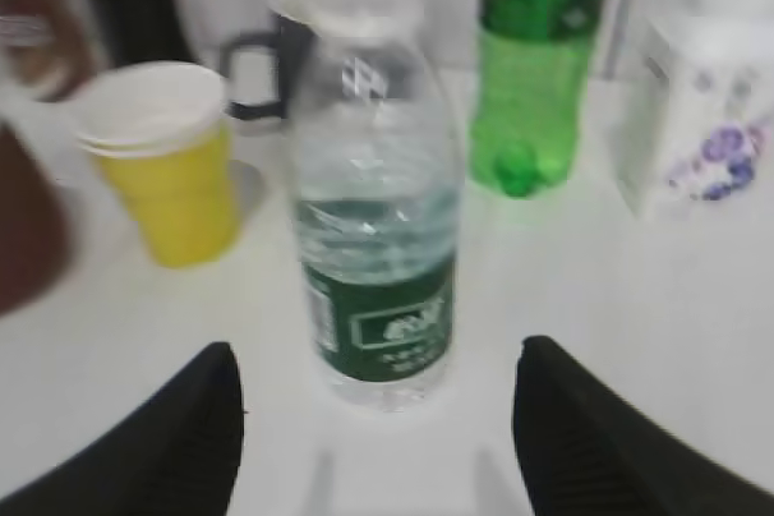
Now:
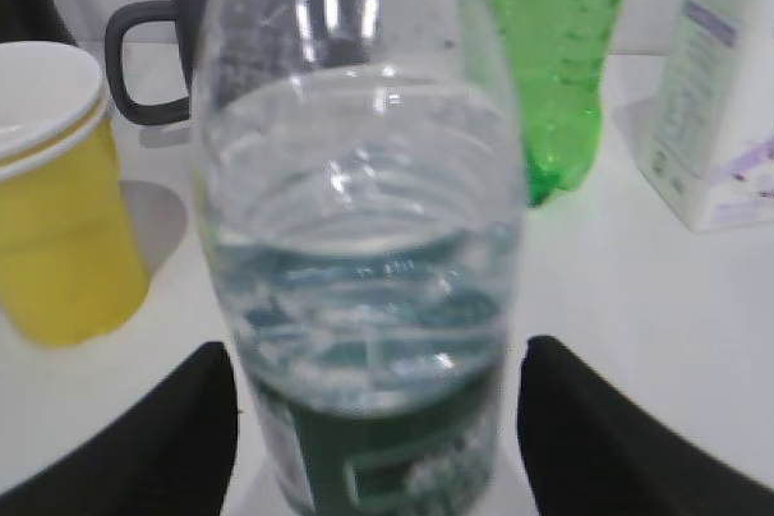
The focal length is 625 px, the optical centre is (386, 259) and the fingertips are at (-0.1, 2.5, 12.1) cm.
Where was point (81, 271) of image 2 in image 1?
[197, 217]
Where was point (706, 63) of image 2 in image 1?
[652, 99]
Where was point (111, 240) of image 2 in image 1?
[218, 198]
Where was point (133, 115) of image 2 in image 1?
[236, 112]
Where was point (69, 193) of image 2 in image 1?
[196, 165]
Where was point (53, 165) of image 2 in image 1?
[189, 147]
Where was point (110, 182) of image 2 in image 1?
[221, 160]
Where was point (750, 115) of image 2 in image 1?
[678, 139]
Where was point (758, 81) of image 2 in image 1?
[681, 115]
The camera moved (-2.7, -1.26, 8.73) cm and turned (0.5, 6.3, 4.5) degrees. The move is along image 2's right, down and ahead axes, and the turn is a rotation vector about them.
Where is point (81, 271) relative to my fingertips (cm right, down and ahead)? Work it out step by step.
In image 1: (197, 217)
Lens distortion: small
With the camera's turn undone = (197, 217) rotated by (-0.5, -6.3, -4.5) degrees = (117, 239)
Shift in x = 117 − 81 = 36 px
Pixels from centre = 117 − 386 = -269 px
Depth = (focal length × move right − pixels from centre × move ahead) ÷ shift = (625 × (-2.7) − (-269) × 8.73) ÷ 36 = (-1687.5 − (-2348.37)) ÷ 36 = 660.87 ÷ 36 = 18.4 cm
Right of the camera = (x − centre x) × depth ÷ focal length = (81 − 386) × 18.4 ÷ 625 = -9.0 cm
Down from the camera = (y − centre y) × depth ÷ focal length = (271 − 259) × 18.4 ÷ 625 = 0.4 cm
Offset = (right, down, depth) − fingertips = (-9.0, 0.4, 18.4) − (-0.1, 2.5, 12.1) = (-8.9, -2.1, 6.3) cm
Is that point where the fingertips would close? no
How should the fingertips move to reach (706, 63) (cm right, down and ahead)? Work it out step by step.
In image 1: (652, 99)
Lens distortion: small
With the camera's turn undone = (652, 99) rotated by (-0.5, -6.3, -4.5) degrees = (561, 94)
Shift in x = 561 − 706 = -145 px
Pixels from centre = 561 − 386 = 175 px
Depth = (focal length × move right − pixels from centre × move ahead) ÷ shift = (625 × (-2.7) − 175 × 8.73) ÷ (-145) = (-1687.5 − 1527.75) ÷ (-145) = -3215.25 ÷ (-145) = 22.2 cm
Right of the camera = (x − centre x) × depth ÷ focal length = (706 − 386) × 22.2 ÷ 625 = 11.4 cm
Down from the camera = (y − centre y) × depth ÷ focal length = (63 − 259) × 22.2 ÷ 625 = -7.0 cm
Offset = (right, down, depth) − fingertips = (11.4, -7.0, 22.2) − (-0.1, 2.5, 12.1) = (11.5, -9.5, 10.1) cm
Is that point where the fingertips would close? no
